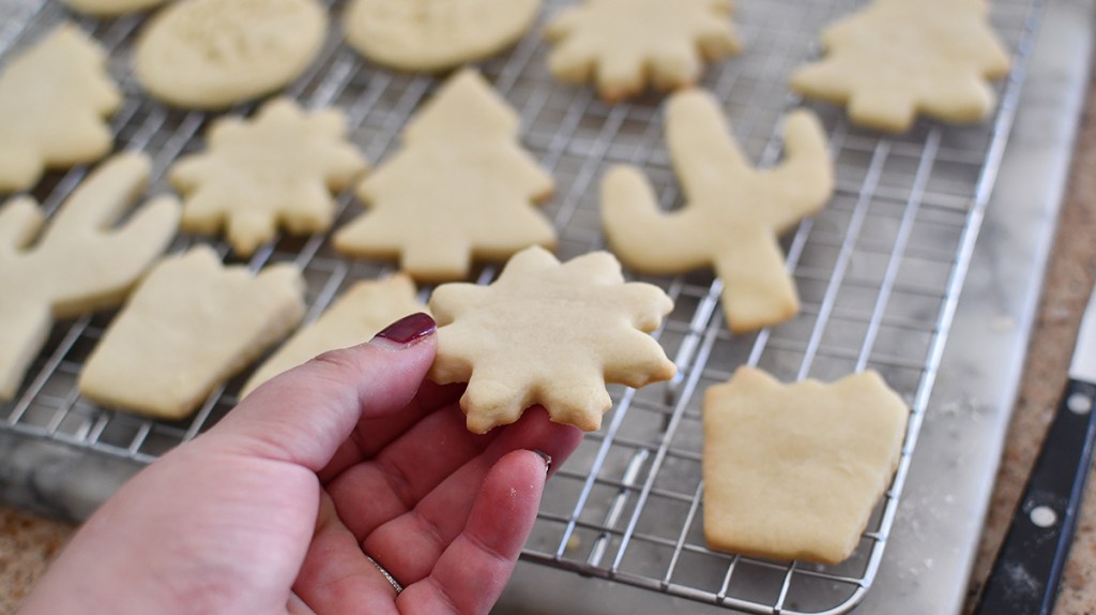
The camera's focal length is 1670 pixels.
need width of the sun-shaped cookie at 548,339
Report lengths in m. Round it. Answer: About 0.06 m across.
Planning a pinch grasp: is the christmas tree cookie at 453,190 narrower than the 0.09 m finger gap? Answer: Yes
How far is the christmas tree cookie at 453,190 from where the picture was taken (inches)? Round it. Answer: The depth is 23 in.
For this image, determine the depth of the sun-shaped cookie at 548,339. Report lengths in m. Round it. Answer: Looks like 0.46 m.
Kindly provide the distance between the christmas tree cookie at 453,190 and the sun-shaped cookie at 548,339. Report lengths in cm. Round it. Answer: My estimate is 15 cm.
